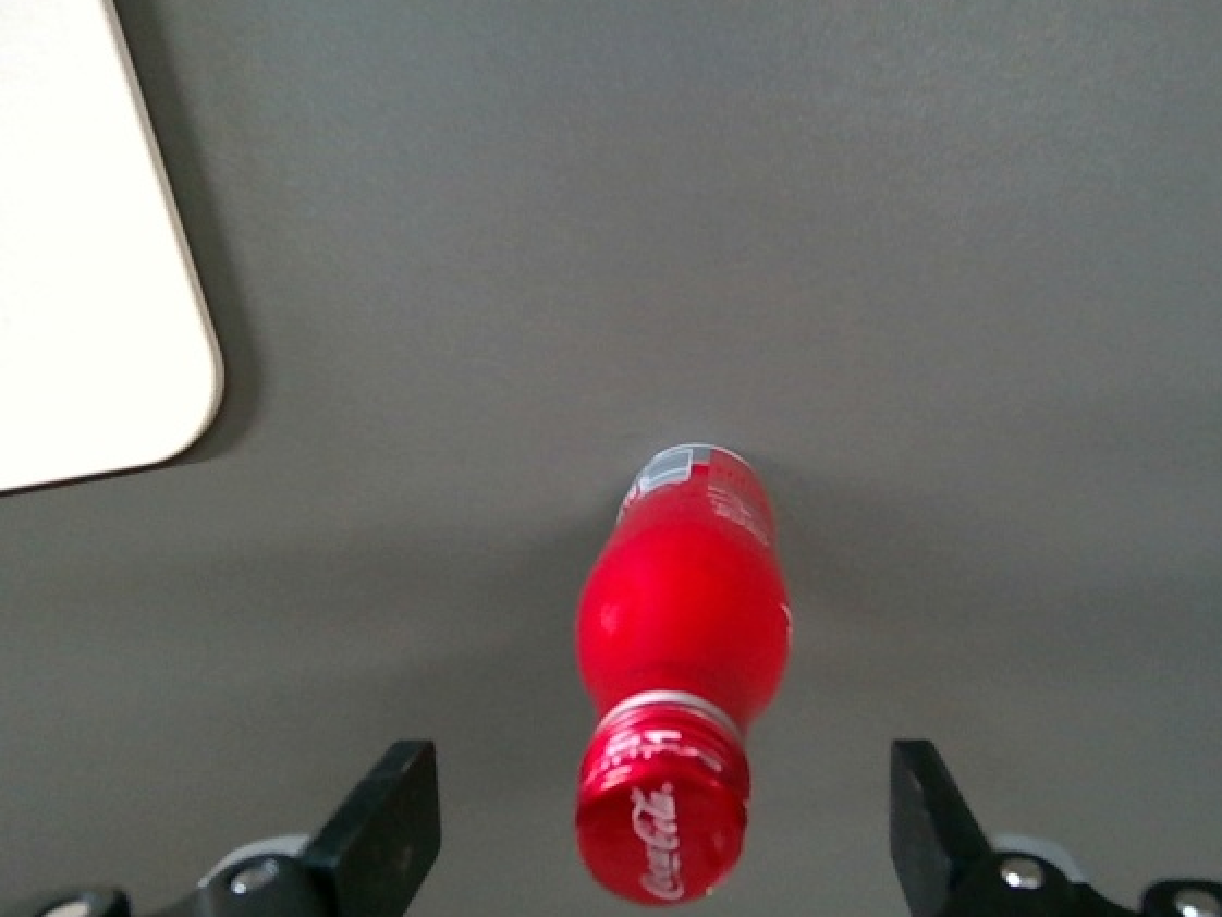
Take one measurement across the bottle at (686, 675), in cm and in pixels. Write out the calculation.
Actual size ≈ 4.1 cm
Edge pixels: (582, 674), (780, 676)
Apparent size = sqrt((780 - 582)^2 + (676 - 674)^2) = 198 px
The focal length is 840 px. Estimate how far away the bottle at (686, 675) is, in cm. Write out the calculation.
Depth = focal length * actual size / apparent size = 840 * 4.1 / 198 = 17.4 cm
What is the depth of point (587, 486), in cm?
30.0
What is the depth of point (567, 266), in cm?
28.5
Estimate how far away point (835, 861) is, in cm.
33.3
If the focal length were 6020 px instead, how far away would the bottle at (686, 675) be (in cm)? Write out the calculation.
Depth = focal length * actual size / apparent size = 6020 * 4.1 / 198 = 124.7 cm
